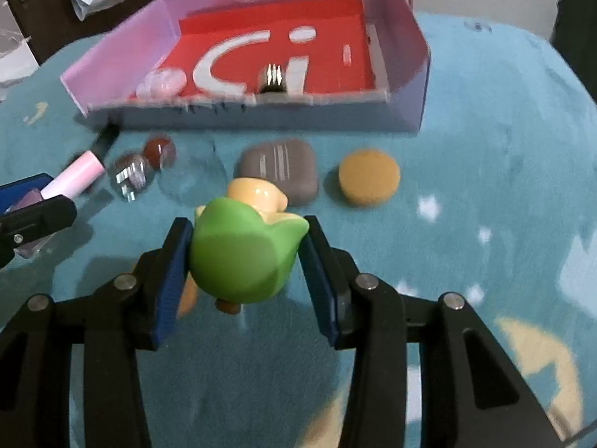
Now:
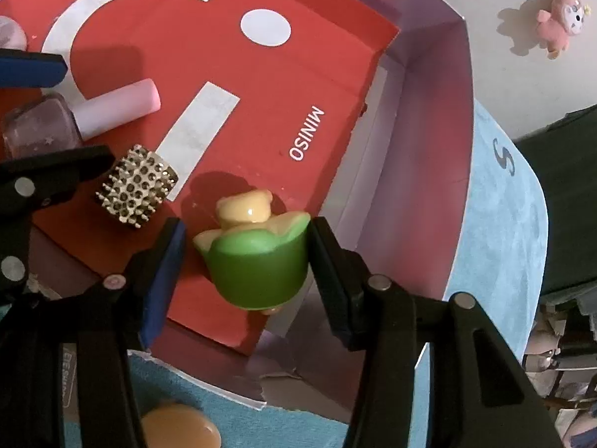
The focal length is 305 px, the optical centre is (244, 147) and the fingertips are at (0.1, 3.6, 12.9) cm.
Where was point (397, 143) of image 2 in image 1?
[397, 47]
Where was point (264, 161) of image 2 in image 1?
[335, 70]
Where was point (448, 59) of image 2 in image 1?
out of view
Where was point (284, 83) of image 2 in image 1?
[325, 46]
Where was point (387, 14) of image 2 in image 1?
out of view
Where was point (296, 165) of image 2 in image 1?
[350, 66]
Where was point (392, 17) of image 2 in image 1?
out of view
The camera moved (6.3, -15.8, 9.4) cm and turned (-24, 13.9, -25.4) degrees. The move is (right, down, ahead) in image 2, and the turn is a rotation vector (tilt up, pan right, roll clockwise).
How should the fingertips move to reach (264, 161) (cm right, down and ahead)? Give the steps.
Same point in image 1: (335, 70)
Lens distortion: small
With the camera's turn undone = (335, 70) rotated by (24, -13.9, 25.4) degrees = (326, -37)
Shift in y = -37 − 161 = -198 px
Pixels from centre = -37 − 147 = -184 px
Depth = (focal length × move down − pixels from centre × move ahead) ÷ shift = (305 × (-15.8) − (-184) × 9.4) ÷ (-198) = (-4819 − (-1729.6)) ÷ (-198) = -3089.4 ÷ (-198) = 15.6 cm
Right of the camera = (x − centre x) × depth ÷ focal length = (264 − 244) × 15.6 ÷ 305 = 1.0 cm
Down from the camera = (y − centre y) × depth ÷ focal length = (161 − 147) × 15.6 ÷ 305 = 0.7 cm
From the fingertips = (right, down, depth) − fingertips = (1.0, 0.7, 15.6) − (0.1, 3.6, 12.9) = (0.9, -2.9, 2.7) cm
Between the fingers? no
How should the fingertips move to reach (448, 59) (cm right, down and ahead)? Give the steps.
Same point in image 1: out of view, so can't triangulate
Depth by eye ≈ 14.8 cm
Right of the camera ≈ 12.3 cm
Down from the camera ≈ -5.3 cm
From the fingertips = (right, down, depth) − fingertips = (12.3, -5.3, 14.8) − (0.1, 3.6, 12.9) = (12.2, -8.9, 1.9) cm
Between the fingers? no
